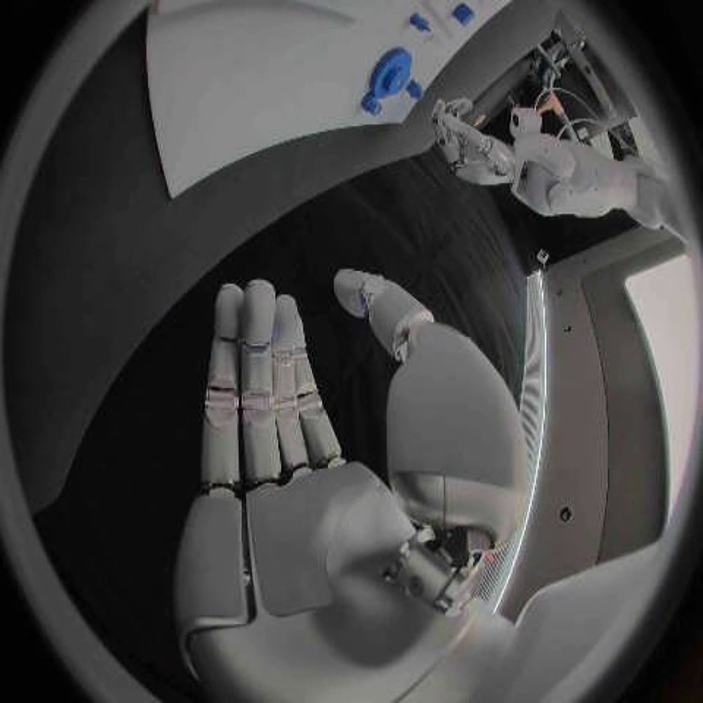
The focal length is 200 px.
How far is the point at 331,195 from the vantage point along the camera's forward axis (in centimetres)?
71.8

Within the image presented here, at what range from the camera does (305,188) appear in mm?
281

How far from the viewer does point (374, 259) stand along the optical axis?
75.2cm

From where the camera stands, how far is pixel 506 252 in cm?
171.3

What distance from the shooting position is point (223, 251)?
0.23m

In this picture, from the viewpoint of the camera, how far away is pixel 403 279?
2.656ft

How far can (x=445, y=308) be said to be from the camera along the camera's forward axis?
92.4 centimetres

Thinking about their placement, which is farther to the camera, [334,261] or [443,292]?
[443,292]

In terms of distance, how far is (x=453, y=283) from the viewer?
3.296ft

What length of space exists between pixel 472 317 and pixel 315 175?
1.13 m

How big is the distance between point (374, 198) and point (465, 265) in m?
0.73

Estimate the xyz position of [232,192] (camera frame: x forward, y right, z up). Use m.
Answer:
(0.163, -0.121, 0.134)

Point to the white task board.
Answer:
(264,75)

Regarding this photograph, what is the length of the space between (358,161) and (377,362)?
48.2 centimetres

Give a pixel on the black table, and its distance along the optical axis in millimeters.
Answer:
[221, 242], 215 millimeters

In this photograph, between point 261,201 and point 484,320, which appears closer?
point 261,201

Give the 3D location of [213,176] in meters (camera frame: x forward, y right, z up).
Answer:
(0.125, -0.118, 0.124)

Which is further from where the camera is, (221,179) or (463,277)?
(463,277)

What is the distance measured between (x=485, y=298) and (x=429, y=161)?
97.4 cm
